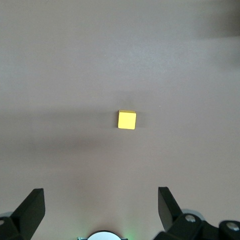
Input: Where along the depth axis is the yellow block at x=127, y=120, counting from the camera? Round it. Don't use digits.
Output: twenty-three inches
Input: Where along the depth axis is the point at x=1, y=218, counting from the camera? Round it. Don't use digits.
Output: four inches
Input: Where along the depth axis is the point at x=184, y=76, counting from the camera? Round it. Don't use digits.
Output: twenty-four inches
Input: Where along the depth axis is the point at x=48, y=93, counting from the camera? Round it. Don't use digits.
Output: twenty-four inches
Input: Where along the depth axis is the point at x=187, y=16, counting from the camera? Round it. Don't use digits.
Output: twenty-two inches
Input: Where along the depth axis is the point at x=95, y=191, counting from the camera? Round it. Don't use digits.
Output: twenty-six inches
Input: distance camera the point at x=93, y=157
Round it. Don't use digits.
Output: twenty-five inches
